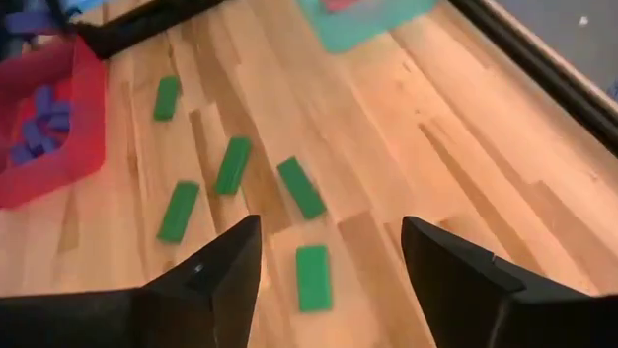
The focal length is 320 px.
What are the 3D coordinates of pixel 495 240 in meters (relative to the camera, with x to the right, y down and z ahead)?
(0.176, 0.063, 0.299)

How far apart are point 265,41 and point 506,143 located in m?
0.371

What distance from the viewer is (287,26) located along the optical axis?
0.507m

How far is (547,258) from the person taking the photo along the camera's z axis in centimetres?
28.2

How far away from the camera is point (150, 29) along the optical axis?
0.575 metres

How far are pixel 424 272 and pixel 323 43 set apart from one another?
437mm

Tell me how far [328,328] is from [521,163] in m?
0.255

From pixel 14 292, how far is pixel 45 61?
0.379 meters

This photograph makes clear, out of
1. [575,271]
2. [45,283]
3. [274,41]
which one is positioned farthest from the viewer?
[274,41]

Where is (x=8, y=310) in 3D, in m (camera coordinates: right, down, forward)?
(-0.032, 0.015, 0.035)

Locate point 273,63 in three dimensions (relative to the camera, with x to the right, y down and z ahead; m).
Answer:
(-0.052, -0.164, 0.476)

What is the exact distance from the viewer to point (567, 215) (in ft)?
0.963

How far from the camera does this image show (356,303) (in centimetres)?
30.4

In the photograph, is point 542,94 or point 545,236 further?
point 542,94

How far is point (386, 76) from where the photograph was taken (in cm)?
41.6

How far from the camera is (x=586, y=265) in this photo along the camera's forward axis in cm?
27.3

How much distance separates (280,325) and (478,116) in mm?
310

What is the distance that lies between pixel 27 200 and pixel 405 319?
533 mm

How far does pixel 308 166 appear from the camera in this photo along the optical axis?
38.4 cm

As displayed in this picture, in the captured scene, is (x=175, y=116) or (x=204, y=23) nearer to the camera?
(x=175, y=116)

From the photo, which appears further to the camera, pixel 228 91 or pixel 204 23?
pixel 204 23

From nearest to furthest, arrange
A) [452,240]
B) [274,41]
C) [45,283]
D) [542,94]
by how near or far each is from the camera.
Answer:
[452,240]
[542,94]
[45,283]
[274,41]

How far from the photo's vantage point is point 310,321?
30.7 cm
